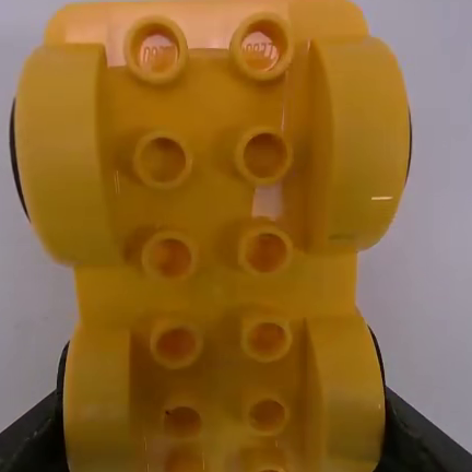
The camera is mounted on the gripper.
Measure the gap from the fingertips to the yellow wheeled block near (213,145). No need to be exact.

6 cm

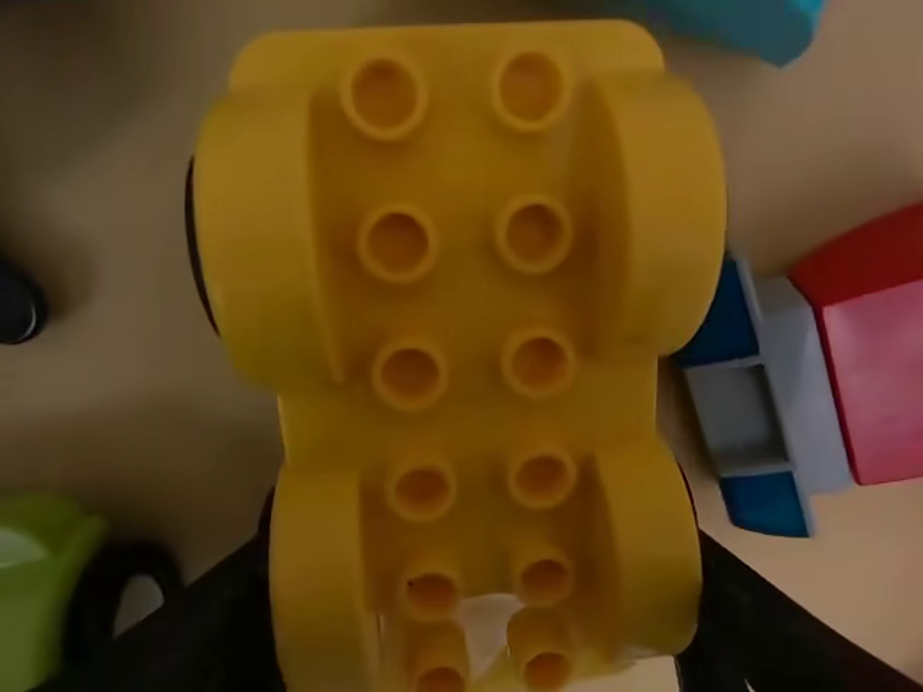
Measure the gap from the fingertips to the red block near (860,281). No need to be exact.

7 cm

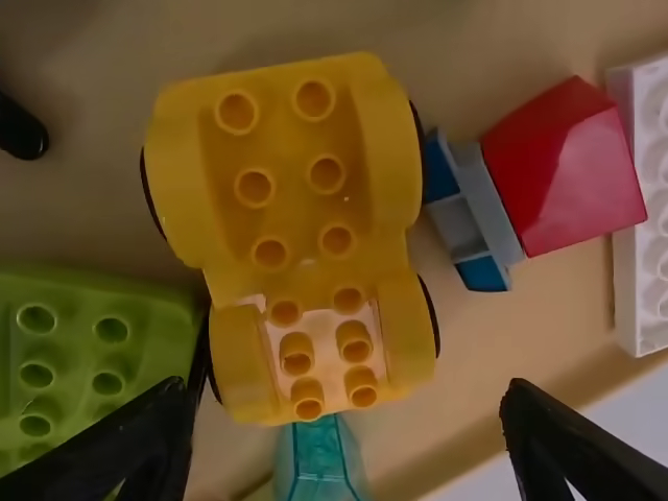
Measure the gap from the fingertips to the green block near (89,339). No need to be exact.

7 cm

